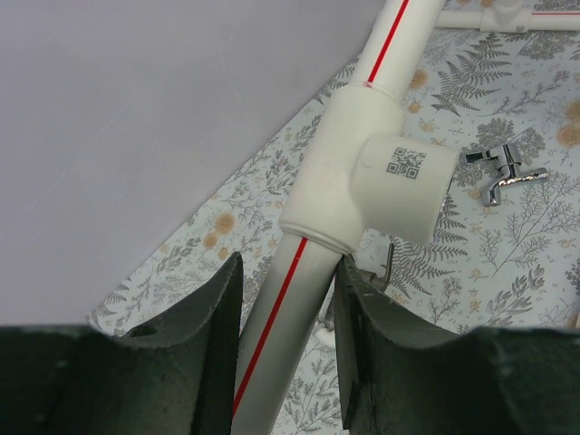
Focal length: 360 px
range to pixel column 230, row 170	0.663 m.
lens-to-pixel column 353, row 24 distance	0.610 m.
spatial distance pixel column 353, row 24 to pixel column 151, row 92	0.363 m.
